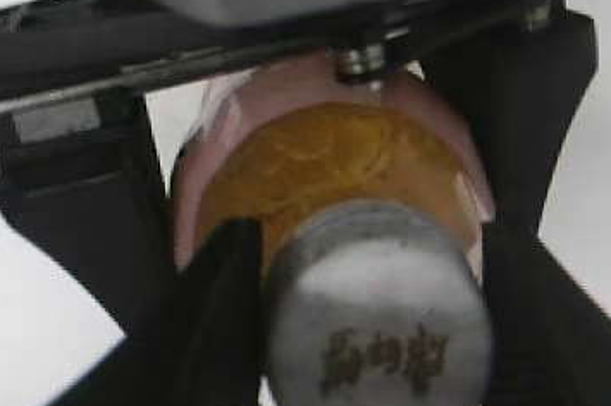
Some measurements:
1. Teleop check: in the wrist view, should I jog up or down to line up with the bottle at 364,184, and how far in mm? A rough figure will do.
9 mm up
